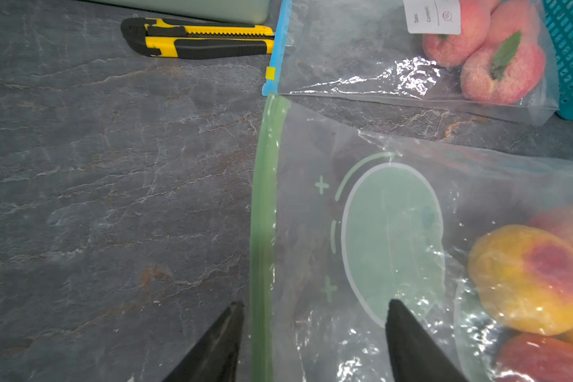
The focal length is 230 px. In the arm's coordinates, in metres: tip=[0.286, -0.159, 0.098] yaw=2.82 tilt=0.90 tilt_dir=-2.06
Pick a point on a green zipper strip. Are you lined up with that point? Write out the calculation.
Green zipper strip: at (260, 221)
Spot straight below the gripper: (290, 306)
Error right in the picture ≈ -0.026 m
Error up in the picture ≈ 0.060 m
Picture right, in the arm's axes = (cos(yaw), sin(yaw)) = (cos(2.82), sin(2.82)) = (-0.949, 0.316)
Picture up, in the arm's axes = (-sin(yaw), cos(yaw)) = (-0.316, -0.949)
Move = error right × picture right + error up × picture up = -0.026 × (-0.949, 0.316) + 0.060 × (-0.316, -0.949) = (0.006, -0.065) m
New position = tip + move = (0.286, -0.159) + (0.006, -0.065) = (0.292, -0.224) m
Length of the move = √(0.006² + (-0.065)²) = 0.065 m
Lined up (within 0.02 m)? 0.065 ≥ 0.02, so no
